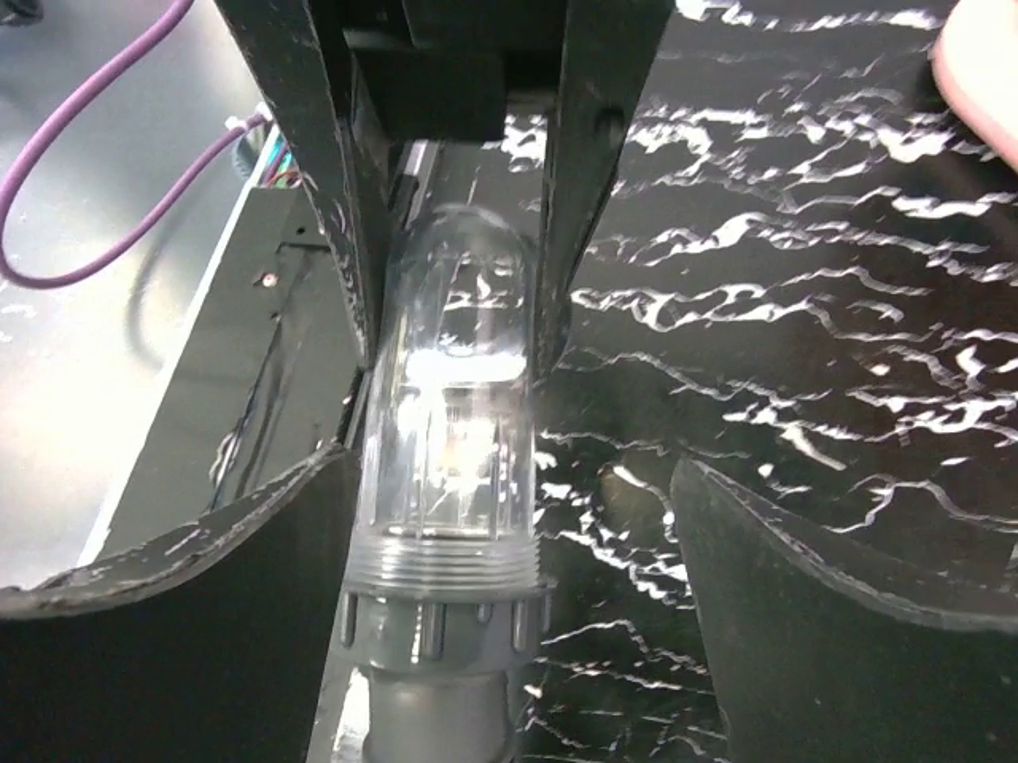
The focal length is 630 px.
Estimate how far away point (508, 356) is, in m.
0.18
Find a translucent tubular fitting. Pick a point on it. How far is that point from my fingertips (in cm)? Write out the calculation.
Where the fingertips would meet: at (507, 469), depth ≈ 14.9 cm
Translucent tubular fitting: at (442, 525), depth ≈ 16.9 cm
Ahead = object depth - fingertip depth = 16.9 - 14.9 = 2.0 cm
Right of the fingertips ≈ -1.8 cm
Down from the fingertips ≈ 1.8 cm
Distance = sqrt(ahead^2 + right^2 + down^2) = sqrt(2.0^2 + (-1.8)^2 + 1.8^2) = 3.2 cm
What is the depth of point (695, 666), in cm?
29.4
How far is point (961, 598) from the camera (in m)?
0.07
